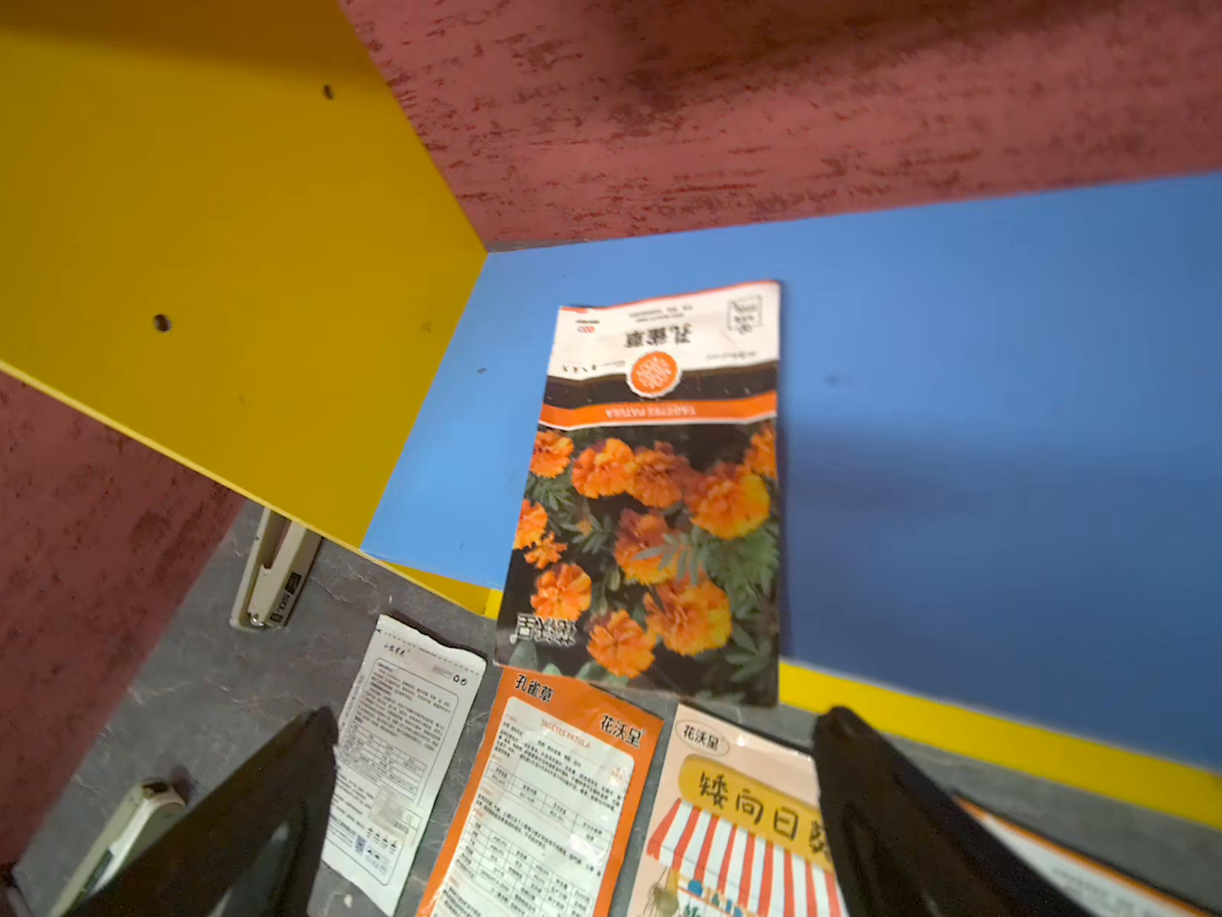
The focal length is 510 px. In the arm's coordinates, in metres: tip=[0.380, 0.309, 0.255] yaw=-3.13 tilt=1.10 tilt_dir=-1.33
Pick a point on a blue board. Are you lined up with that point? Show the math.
Blue board: at (1033, 436)
Going straight down, the gripper lands at: (745, 791)
Gap right in the image ≈ 0.130 m
Gap up in the image ≈ 0.091 m
Image right, in the arm's axes = (cos(yaw), sin(yaw)) = (cos(-3.13), sin(-3.13)) = (-1.000, -0.012)
Image up, in the arm's axes = (-sin(yaw), cos(yaw)) = (0.012, -1.000)
Move = gap right · image right + gap up · image up = 0.130 · (-1.000, -0.012) + 0.091 · (0.012, -1.000) = (-0.129, -0.093) m
Goal = tip + move = (0.380, 0.309) + (-0.129, -0.093) = (0.251, 0.216) m
Distance to move = √((-0.129)² + (-0.093)²) = 0.159 m
Lined up (within 0.02 m)? 0.159 ≥ 0.02, so no
